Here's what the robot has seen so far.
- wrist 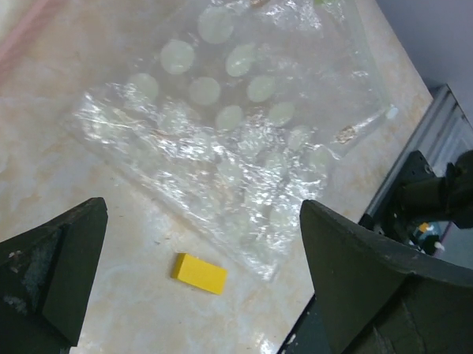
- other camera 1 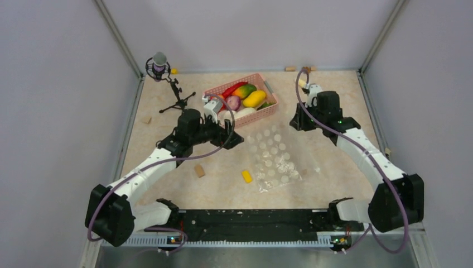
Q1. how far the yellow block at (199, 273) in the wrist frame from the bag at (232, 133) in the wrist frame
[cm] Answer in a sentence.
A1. The distance is about 15.6 cm.

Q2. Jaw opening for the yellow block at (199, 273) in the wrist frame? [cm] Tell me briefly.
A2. Just about 2.6 cm.

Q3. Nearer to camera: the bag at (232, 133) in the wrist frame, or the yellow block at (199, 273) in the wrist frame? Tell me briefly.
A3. Going with the yellow block.

